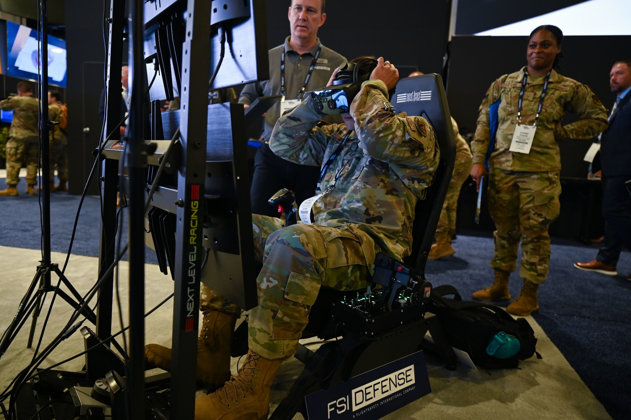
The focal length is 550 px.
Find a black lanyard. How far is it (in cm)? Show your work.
Position in the image: (331, 161)
Edge pixels: (317, 193), (351, 130)
Size in pixels = sqrt((351 - 317)^2 + (193 - 130)^2) = 72 px
True size: about 27.7 cm
Distance = focal length * true size / size in pixels = 550 * 27.7 / 72 = 211.6 cm
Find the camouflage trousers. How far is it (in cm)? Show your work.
Position in the image: (296, 279)
Edge pixels: (249, 320), (352, 228)
Size in pixels = sqrt((352 - 249)^2 + (320 - 228)^2) = 138 px
True size: about 42.1 cm
Distance = focal length * true size / size in pixels = 550 * 42.1 / 138 = 167.8 cm
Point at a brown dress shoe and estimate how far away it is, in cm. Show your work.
Position in the image: (597, 267)
Edge pixels: (574, 264), (617, 272)
Size in pixels = sqrt((617 - 574)^2 + (272 - 264)^2) = 44 px
True size: about 33.3 cm
Distance = focal length * true size / size in pixels = 550 * 33.3 / 44 = 416.2 cm
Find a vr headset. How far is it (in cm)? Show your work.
Position in the image: (343, 87)
Edge pixels: (320, 111), (372, 58)
Size in pixels = sqrt((372 - 320)^2 + (111 - 58)^2) = 74 px
True size: about 26.4 cm
Distance = focal length * true size / size in pixels = 550 * 26.4 / 74 = 196.2 cm
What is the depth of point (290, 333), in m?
1.650
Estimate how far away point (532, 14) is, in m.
5.562
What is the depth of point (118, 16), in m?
1.713
